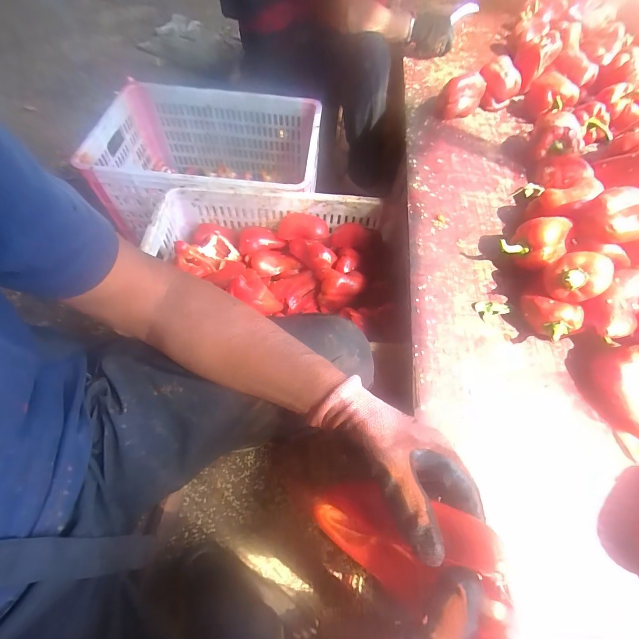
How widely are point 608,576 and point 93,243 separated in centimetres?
58.4

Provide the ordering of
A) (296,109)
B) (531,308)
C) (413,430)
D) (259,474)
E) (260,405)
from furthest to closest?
(296,109), (259,474), (531,308), (260,405), (413,430)

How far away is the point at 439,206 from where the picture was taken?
611 mm

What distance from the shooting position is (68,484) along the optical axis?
295 mm

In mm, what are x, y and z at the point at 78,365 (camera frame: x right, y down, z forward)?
(-248, 47, 341)

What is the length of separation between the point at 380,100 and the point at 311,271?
521 mm

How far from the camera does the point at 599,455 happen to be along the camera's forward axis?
1.356 feet

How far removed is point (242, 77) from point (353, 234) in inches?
47.41

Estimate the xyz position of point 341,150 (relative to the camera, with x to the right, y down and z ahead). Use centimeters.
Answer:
(7.5, -58.0, 114.0)

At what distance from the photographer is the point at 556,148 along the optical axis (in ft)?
2.124

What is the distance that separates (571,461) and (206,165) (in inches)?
45.20

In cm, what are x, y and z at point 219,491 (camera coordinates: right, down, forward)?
(-20.3, 35.0, 67.6)

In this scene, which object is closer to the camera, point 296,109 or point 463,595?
point 463,595

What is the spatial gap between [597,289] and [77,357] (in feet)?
2.093

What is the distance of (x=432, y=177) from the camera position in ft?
2.139

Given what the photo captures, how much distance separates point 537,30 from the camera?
0.905 m

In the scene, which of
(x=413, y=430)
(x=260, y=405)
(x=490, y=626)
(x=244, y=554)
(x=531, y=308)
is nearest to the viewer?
(x=490, y=626)

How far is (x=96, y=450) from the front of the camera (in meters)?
0.331

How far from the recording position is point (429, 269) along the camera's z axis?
0.539m

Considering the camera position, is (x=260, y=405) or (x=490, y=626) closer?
(x=490, y=626)

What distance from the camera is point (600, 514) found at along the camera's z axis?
0.378m

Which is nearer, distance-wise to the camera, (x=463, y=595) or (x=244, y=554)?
(x=463, y=595)

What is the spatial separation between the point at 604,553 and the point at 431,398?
0.234 meters
